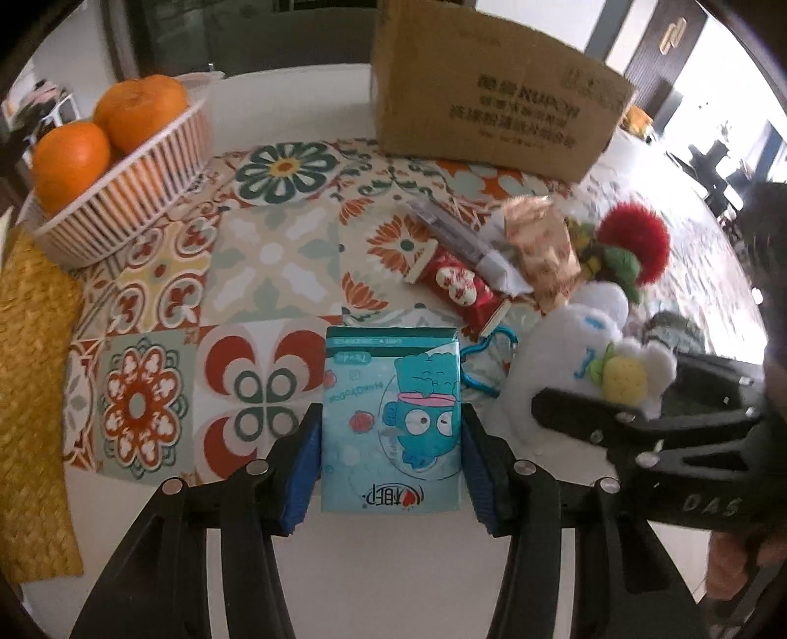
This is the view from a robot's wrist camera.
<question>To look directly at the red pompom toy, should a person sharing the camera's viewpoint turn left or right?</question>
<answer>right</answer>
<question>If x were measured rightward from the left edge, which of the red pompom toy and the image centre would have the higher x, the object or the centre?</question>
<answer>the object</answer>
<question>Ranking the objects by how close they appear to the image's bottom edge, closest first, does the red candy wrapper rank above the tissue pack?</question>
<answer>no</answer>
